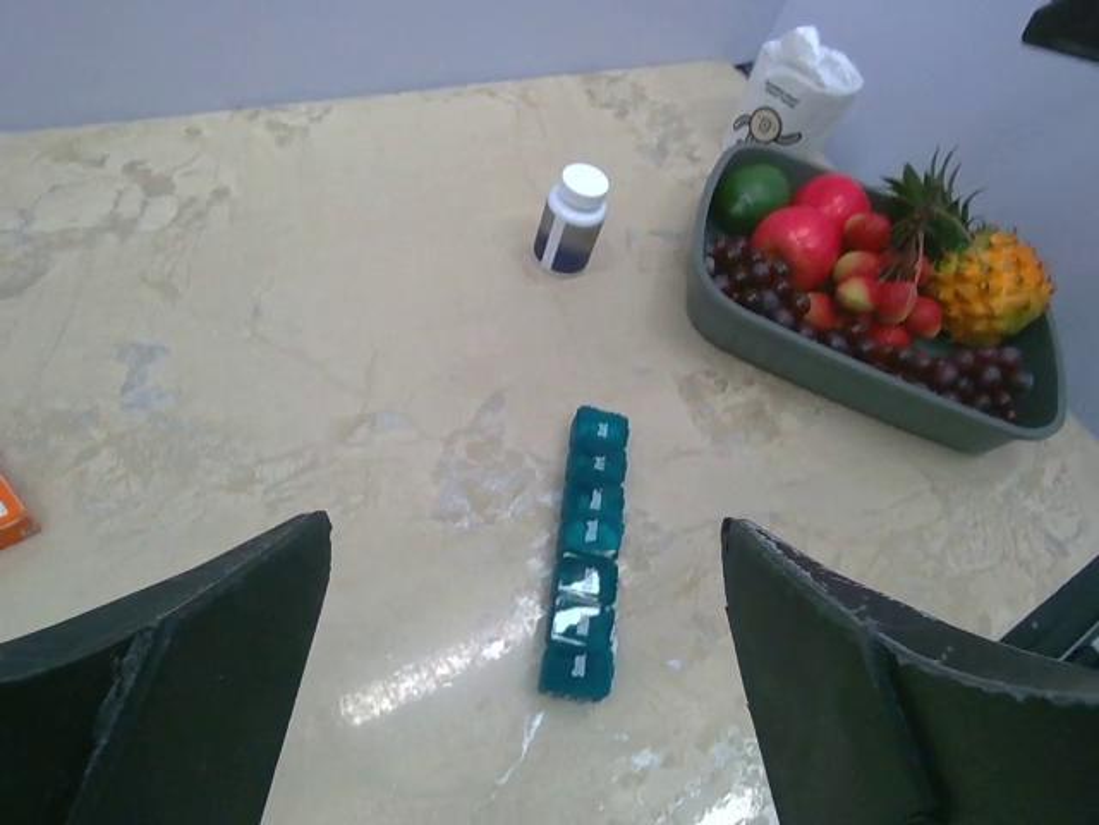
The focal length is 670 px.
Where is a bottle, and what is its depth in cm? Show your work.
Location: (574, 213)
Endpoints: (552, 270), (592, 166)
Apparent size = √((592 - 552)² + (270 - 166)²) = 111 px
Real size ≈ 9.2 cm
Distance = focal length · real size / apparent size = 670 · 9.2 / 111 = 55.5 cm
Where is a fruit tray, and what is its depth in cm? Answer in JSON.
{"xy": [849, 382], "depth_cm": 55.0}
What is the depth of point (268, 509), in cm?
41.9
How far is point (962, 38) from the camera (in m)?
0.695
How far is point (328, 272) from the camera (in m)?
0.531
